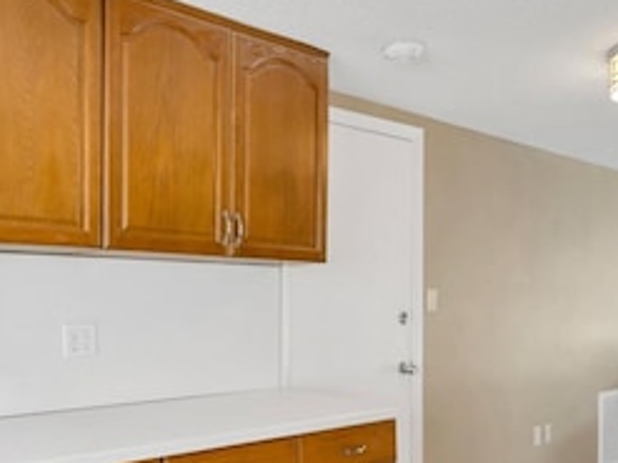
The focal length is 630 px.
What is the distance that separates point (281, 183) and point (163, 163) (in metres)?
0.50

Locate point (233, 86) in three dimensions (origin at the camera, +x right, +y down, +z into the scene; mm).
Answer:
(-278, -480, 2213)

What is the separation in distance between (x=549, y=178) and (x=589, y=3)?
2106 millimetres

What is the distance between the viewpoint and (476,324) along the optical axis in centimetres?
365

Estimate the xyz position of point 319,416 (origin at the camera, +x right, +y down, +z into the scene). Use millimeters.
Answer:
(19, 583, 1912)

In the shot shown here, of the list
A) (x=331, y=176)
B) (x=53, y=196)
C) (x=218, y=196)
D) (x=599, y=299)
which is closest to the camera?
(x=53, y=196)

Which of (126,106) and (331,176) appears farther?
(331,176)

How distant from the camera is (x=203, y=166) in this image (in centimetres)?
208

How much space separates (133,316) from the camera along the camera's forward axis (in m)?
2.12

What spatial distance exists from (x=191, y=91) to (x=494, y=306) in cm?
239

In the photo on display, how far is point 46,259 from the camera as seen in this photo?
191 cm

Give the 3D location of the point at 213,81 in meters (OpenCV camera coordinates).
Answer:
(-0.34, -0.49, 2.15)

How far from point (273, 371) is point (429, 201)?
4.46 ft

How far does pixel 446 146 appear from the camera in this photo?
11.8 feet

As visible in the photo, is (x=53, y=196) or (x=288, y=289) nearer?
(x=53, y=196)

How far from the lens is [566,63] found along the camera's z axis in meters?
2.84

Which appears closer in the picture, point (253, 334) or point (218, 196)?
point (218, 196)

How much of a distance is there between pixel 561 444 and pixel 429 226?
6.19ft

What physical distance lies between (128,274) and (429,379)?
1834mm

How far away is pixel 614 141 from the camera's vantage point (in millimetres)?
4149

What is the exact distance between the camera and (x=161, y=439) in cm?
151

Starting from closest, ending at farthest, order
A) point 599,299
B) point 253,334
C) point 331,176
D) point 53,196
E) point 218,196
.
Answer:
point 53,196 < point 218,196 < point 253,334 < point 331,176 < point 599,299

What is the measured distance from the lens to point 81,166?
5.82 feet
